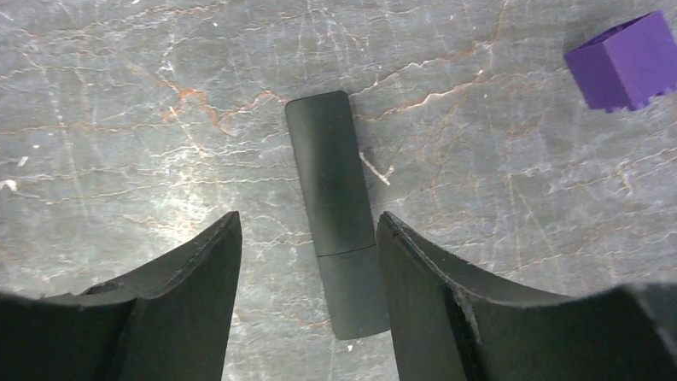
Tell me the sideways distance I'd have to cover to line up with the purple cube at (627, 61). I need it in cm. right: 16.5
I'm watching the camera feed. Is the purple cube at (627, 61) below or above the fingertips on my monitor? above
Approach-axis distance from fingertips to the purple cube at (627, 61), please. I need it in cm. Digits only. 8.5
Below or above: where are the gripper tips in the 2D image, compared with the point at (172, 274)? above
